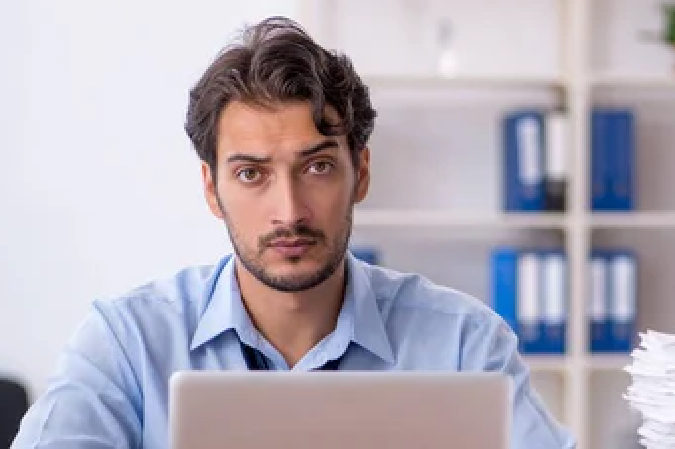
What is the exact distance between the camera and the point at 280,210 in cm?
248

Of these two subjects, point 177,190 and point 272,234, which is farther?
point 177,190

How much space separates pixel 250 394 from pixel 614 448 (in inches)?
134

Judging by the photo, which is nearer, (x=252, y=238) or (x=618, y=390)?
(x=252, y=238)

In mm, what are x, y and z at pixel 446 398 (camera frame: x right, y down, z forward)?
(120, 193, 1862)

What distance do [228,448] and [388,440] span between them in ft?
0.57

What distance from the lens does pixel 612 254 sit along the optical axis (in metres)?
4.86

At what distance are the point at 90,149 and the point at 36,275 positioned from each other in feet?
1.34

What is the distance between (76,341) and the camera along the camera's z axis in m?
2.50

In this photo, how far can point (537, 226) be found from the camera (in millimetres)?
4963

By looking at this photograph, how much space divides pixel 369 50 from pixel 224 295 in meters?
2.67

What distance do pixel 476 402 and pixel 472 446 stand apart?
5cm

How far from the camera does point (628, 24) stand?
16.9 feet

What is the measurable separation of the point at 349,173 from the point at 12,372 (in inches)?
108

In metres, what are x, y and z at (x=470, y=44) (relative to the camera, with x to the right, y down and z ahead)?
(0.41, -0.55, 5.15)

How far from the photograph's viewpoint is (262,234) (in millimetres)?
2497

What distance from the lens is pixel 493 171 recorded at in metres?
5.15

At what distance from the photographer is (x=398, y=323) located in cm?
260

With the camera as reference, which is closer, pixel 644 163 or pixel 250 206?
pixel 250 206

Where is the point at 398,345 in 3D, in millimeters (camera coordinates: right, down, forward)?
(94, 185, 2578)

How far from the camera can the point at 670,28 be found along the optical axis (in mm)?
4963
